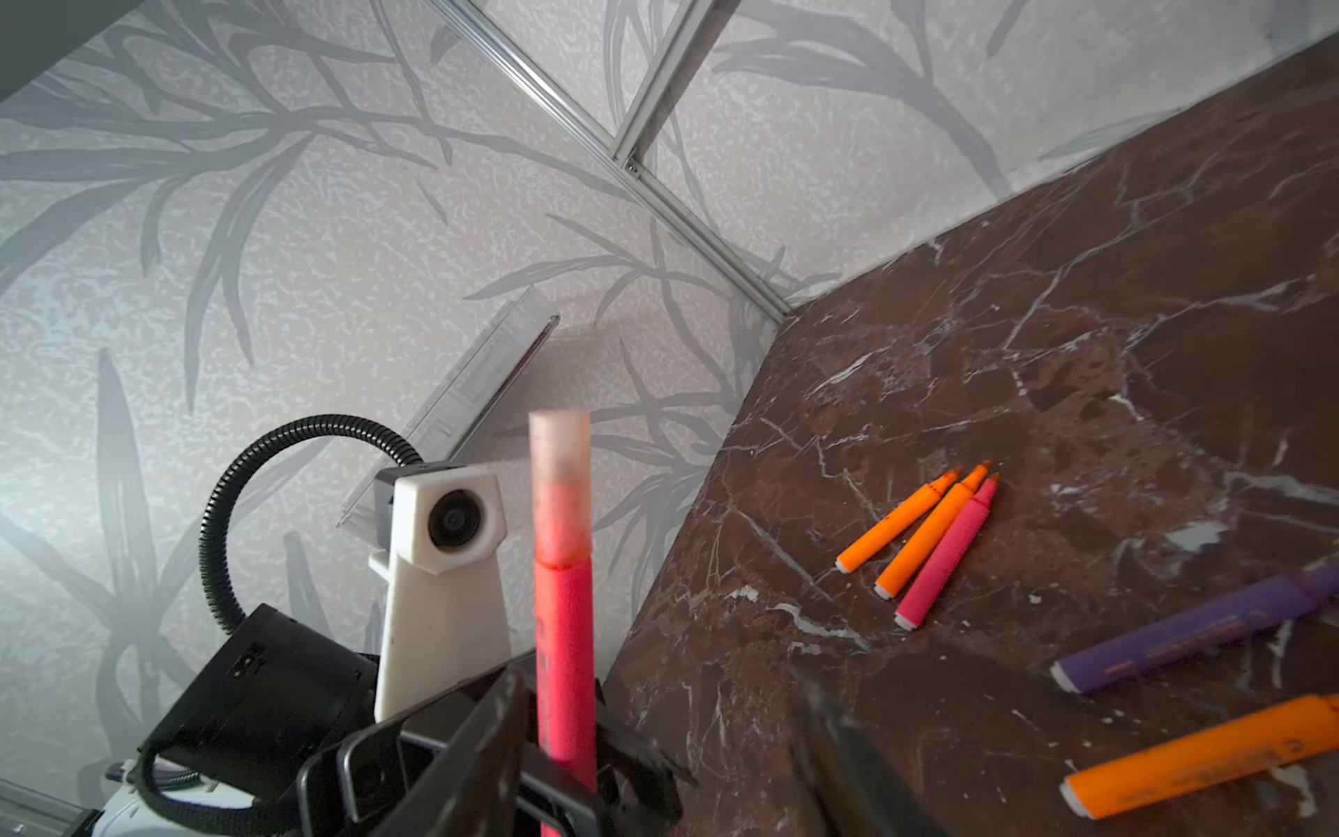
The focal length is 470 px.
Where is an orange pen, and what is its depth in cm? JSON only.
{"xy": [918, 503], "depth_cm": 37.6}
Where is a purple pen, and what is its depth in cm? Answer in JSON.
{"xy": [1123, 652], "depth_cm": 23.0}
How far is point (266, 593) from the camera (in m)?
0.577
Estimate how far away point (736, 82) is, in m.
0.611
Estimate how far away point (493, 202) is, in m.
0.730
